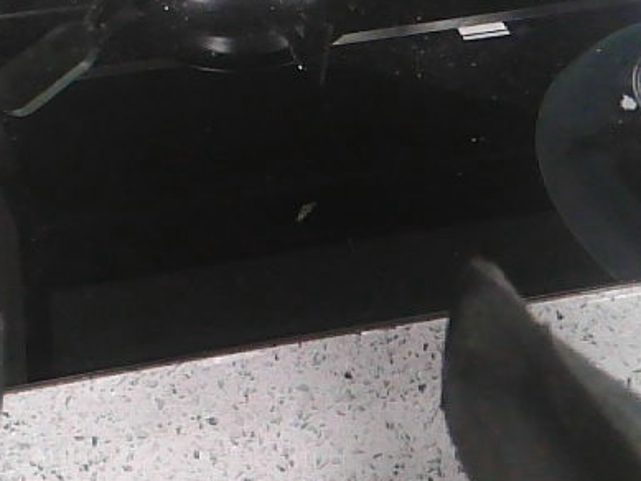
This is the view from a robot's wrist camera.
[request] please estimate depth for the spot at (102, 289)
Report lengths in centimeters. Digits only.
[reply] 27.8
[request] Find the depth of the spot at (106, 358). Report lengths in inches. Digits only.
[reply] 10.6
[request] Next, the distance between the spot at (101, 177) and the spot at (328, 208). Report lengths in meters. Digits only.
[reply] 0.086
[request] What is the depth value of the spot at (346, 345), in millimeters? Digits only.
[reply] 283
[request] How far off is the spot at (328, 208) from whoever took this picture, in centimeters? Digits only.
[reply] 30.1
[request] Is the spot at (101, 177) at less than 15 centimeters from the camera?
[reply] No.
